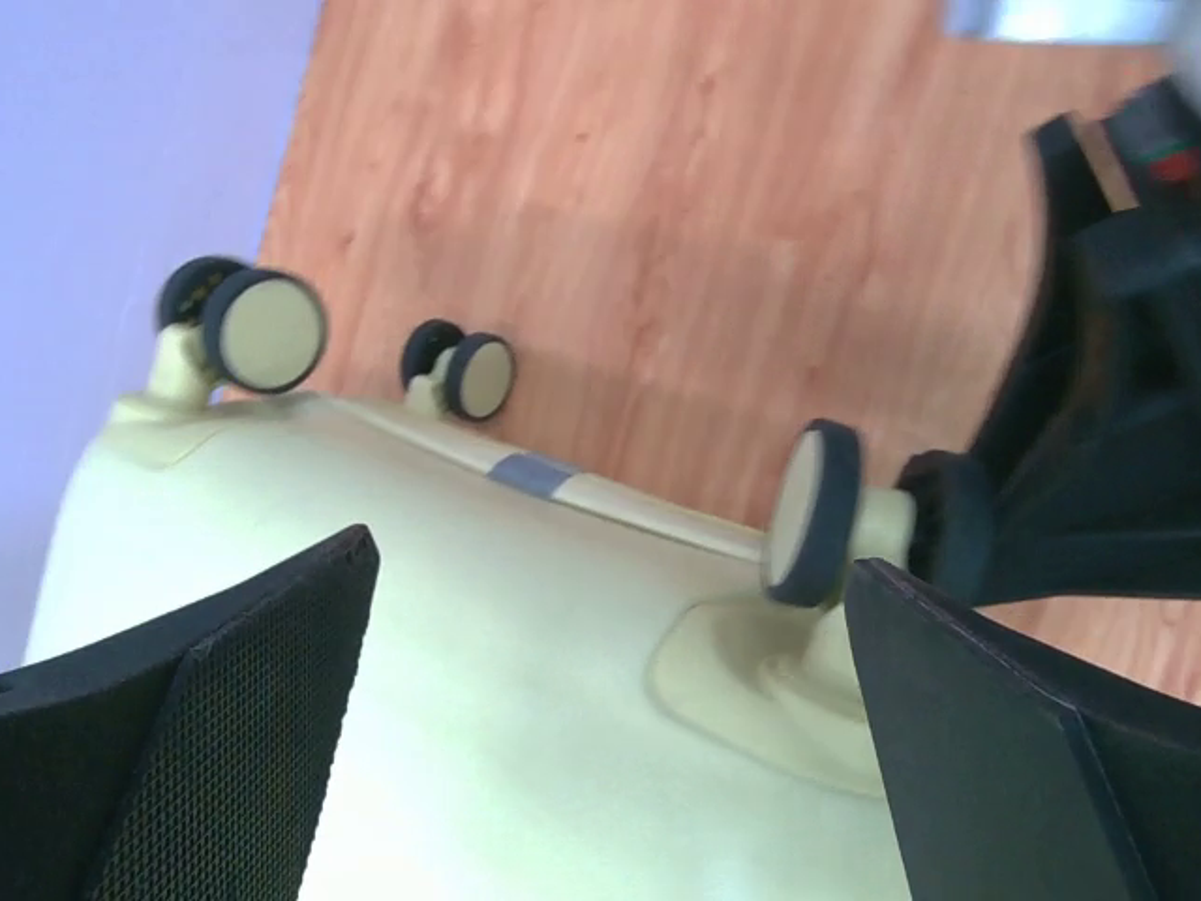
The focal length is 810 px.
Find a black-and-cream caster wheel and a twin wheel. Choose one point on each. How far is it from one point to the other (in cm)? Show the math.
Black-and-cream caster wheel: pixel (197, 276), depth ≈ 34.4 cm
Twin wheel: pixel (252, 308), depth ≈ 34.2 cm
Offset across the image ≈ 2.8 cm
Depth offset = 34.4 - 34.2 = 0.2 cm
Straight-line distance = √(offset across the image² + depth offset²) = √(2.8² + 0.2²) = 2.8 cm
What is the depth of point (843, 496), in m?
0.210
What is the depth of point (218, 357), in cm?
33.6
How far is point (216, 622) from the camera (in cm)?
10.3
